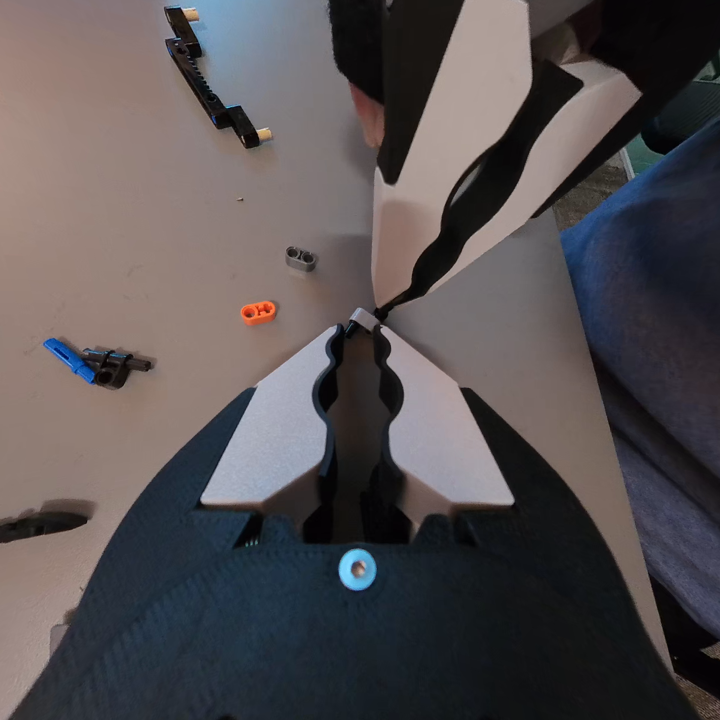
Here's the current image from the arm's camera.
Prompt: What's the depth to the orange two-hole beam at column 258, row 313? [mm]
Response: 141 mm from the camera.

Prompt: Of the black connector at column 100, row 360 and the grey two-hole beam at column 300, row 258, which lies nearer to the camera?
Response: Should be the black connector.

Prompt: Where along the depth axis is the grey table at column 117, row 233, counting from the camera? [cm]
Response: Depth: 14.0 cm.

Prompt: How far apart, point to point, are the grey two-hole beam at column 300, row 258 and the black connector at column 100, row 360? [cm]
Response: Around 9.5 cm.

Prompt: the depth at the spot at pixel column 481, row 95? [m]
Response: Around 0.073 m.

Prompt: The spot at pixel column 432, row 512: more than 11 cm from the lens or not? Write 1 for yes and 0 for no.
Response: 0

